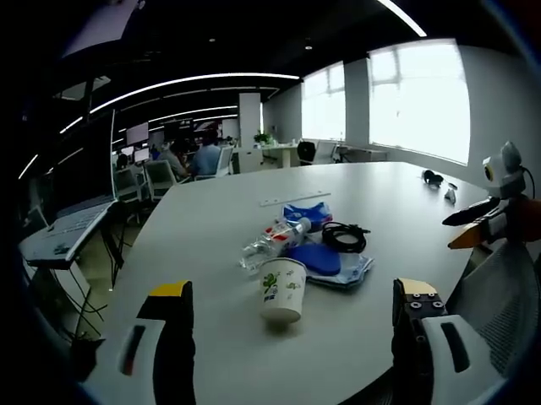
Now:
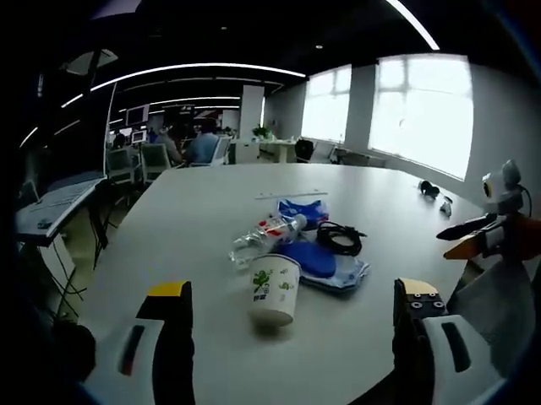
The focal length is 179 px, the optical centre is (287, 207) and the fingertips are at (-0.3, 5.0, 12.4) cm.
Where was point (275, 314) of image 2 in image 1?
[284, 312]
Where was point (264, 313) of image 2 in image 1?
[273, 312]
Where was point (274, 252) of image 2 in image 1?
[281, 256]
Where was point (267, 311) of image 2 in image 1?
[276, 310]
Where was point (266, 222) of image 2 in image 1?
[272, 228]
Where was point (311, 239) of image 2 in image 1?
[317, 240]
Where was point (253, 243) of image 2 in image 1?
[261, 250]
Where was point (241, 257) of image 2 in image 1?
[251, 263]
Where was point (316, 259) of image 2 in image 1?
[321, 259]
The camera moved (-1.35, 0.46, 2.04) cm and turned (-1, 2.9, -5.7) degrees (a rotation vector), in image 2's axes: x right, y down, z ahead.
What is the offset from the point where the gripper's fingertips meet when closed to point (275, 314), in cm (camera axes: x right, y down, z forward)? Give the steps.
Same point in image 1: (284, 312)
Lens distortion: too large to triangulate
Depth ≈ 17.3 cm
Right of the camera ≈ -1.2 cm
Down from the camera ≈ 11.8 cm
Offset = (right, down, depth) - fingertips = (-1.2, 11.8, 17.3) - (-0.3, 5.0, 12.4) = (-0.9, 6.8, 4.9) cm
Would closing now pinch that exact spot? no
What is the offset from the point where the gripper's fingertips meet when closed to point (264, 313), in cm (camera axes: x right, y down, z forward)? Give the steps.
Same point in image 1: (273, 312)
Lens distortion: large, but it mostly cancels out here
Corrected for the turn = (273, 312) rotated by (1, -2.9, 5.7) degrees = (254, 306)
Shift in x = 254 - 264 = -10 px
Pixels from centre = 254 - 287 = -33 px
Depth = (focal length * move right - pixels from centre * move ahead) / shift = (179 * (-1.35) - (-33) * 2.04) / (-10) = (-241.65 - (-67.32)) / (-10) = -174.33 / (-10) = 17.4 cm
Right of the camera ≈ -2.6 cm
Down from the camera ≈ 11.8 cm
Offset = (right, down, depth) - fingertips = (-2.6, 11.8, 17.4) - (-0.3, 5.0, 12.4) = (-2.3, 6.8, 5.0) cm
Would closing now pinch that exact spot? no
